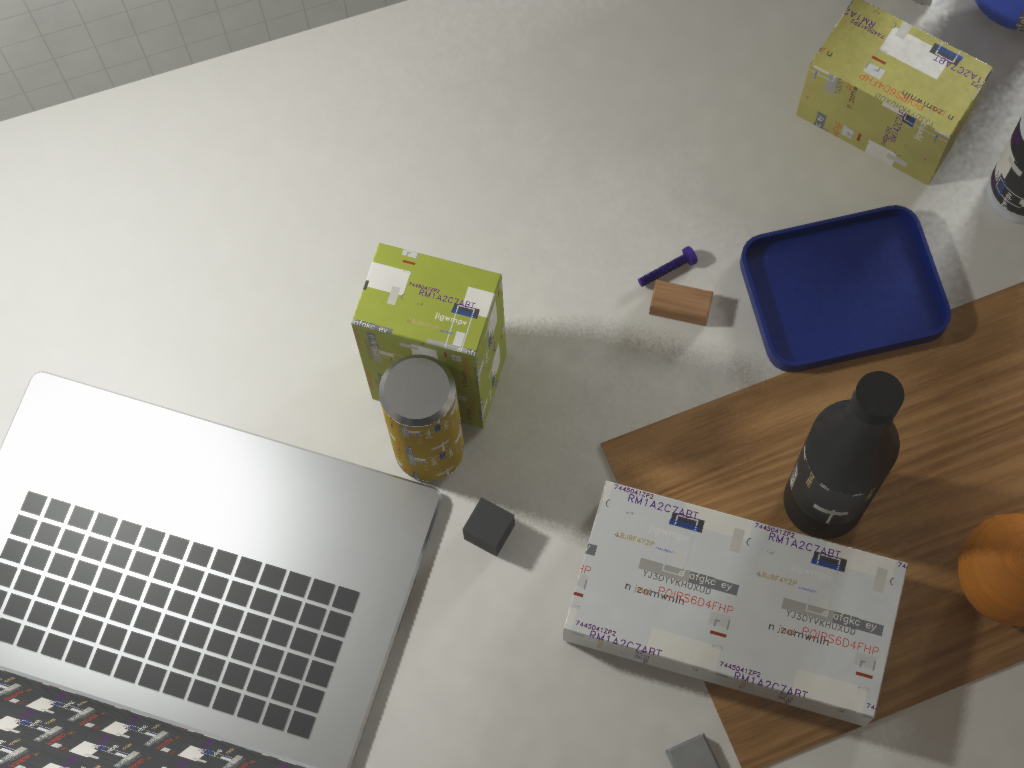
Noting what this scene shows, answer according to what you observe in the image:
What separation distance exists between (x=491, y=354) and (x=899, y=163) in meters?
0.38

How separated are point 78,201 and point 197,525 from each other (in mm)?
298

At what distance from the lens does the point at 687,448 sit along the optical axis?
1.29 metres

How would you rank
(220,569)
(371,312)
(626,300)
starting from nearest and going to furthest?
(371,312), (220,569), (626,300)

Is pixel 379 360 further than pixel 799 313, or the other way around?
pixel 799 313

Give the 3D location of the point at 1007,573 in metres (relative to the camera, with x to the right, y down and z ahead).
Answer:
(0.342, 0.131, 1.180)

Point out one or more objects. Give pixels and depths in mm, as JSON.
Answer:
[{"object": "can", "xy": [422, 417], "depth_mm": 1163}, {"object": "box", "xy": [736, 603], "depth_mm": 1209}]

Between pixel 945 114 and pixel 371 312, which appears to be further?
pixel 945 114

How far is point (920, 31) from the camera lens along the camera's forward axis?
1.32 meters

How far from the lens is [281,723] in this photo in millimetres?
1213

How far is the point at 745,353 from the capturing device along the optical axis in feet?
4.33

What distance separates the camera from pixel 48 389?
4.287 ft

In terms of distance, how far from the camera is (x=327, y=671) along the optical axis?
4.020 feet

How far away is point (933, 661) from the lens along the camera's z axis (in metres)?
1.23

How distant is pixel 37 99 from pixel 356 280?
12.10 inches

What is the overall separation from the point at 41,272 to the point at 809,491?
62.5 centimetres

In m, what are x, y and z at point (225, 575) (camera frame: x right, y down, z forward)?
(-0.210, 0.140, 1.253)

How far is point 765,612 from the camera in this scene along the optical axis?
3.957 feet
